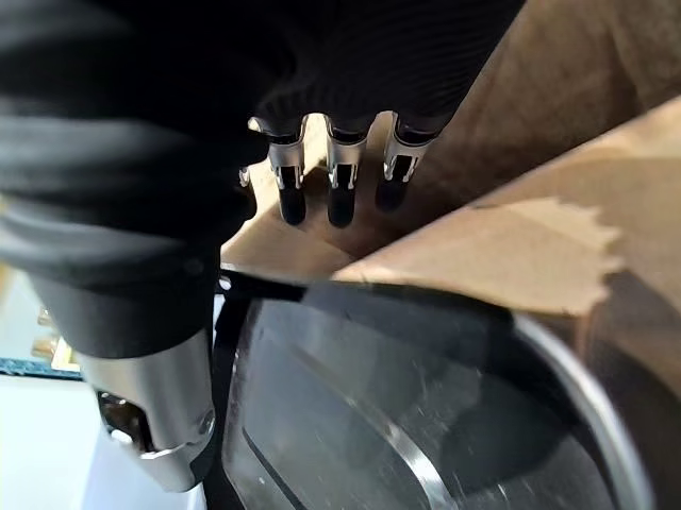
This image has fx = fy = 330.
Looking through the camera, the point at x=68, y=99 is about 4.1 centimetres away.
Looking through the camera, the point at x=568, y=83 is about 12.3 centimetres away.
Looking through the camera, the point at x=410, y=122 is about 10.5 centimetres away.
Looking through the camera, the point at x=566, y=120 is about 12.9 centimetres away.
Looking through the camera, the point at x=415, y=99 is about 8.5 centimetres away.
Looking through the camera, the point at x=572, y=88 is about 12.4 centimetres away.
